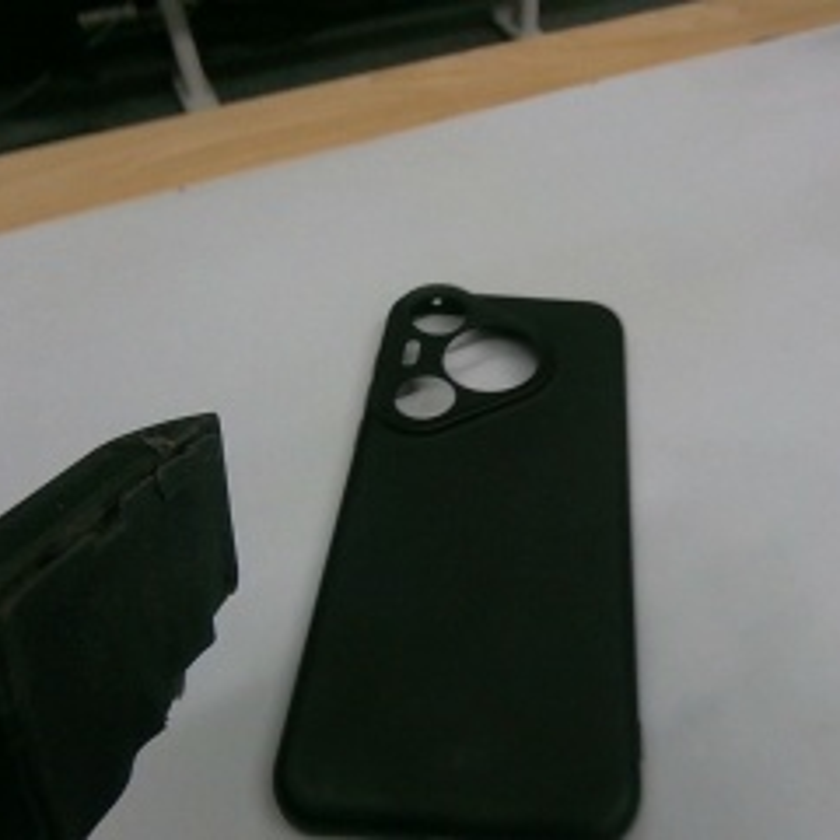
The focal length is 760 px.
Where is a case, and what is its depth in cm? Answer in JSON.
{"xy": [477, 579], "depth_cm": 18.7}
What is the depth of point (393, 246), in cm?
28.5
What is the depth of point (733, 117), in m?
0.36
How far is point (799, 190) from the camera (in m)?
0.32
